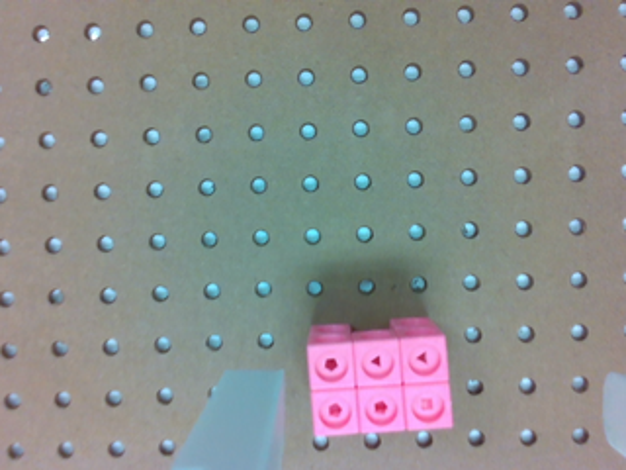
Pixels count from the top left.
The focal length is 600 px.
narrower than 3 centimeters, the pink block at [427, 402]?
[A] No
[B] Yes

[B]

At what distance from the camera does the pink block at [427, 402] appear?
[A] 25.3 centimeters
[B] 13.6 centimeters

[A]

